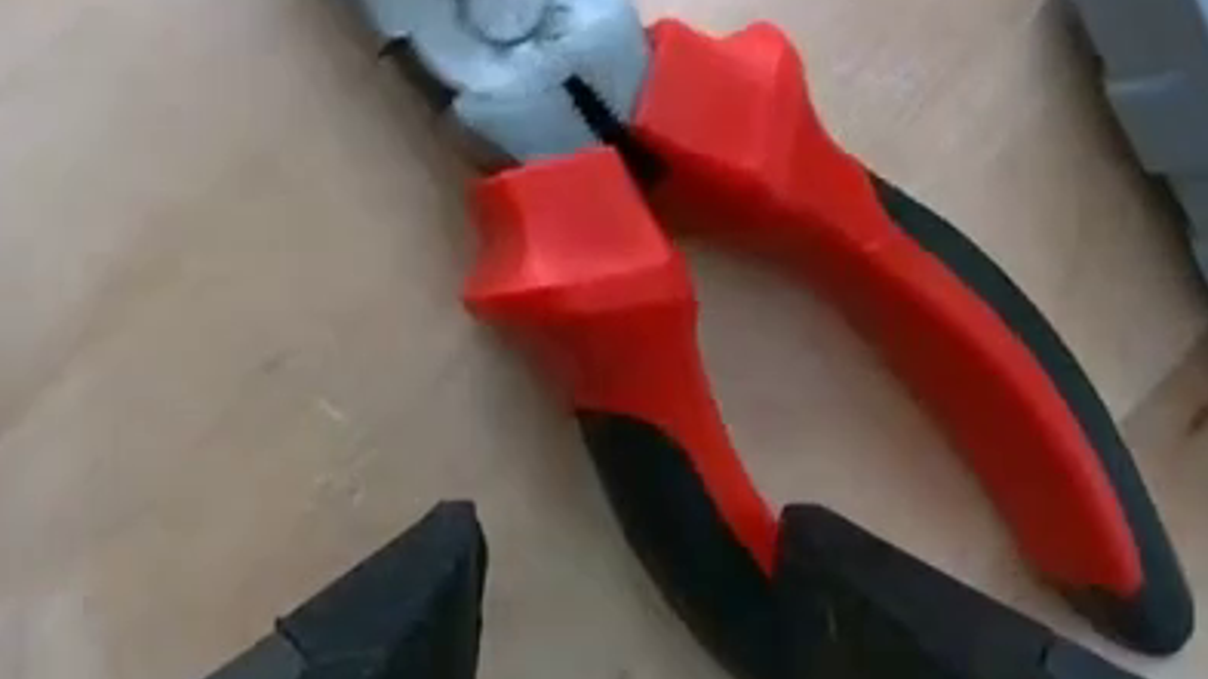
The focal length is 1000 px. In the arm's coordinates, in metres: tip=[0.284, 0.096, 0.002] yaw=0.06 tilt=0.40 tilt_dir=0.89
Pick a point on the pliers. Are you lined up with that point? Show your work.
Pliers: pixel (637, 121)
Going straight down, the gripper lands at: (625, 544)
Gap right in the image ≈ -0.001 m
Gap up in the image ≈ 0.044 m
Image right, in the arm's axes = (cos(yaw), sin(yaw)) = (cos(0.06), sin(0.06)) = (0.998, 0.060)
Image up, in the arm's axes = (-sin(yaw), cos(yaw)) = (-0.060, 0.998)
Move = gap right × image right + gap up × image up = -0.001 × (0.998, 0.060) + 0.044 × (-0.060, 0.998) = (-0.004, 0.044) m
Goal = tip + move = (0.284, 0.096) + (-0.004, 0.044) = (0.280, 0.140) m
Distance to move = √((-0.004)² + 0.044²) = 0.044 m
Lined up (within 0.02 m)? 0.044 ≥ 0.02, so no
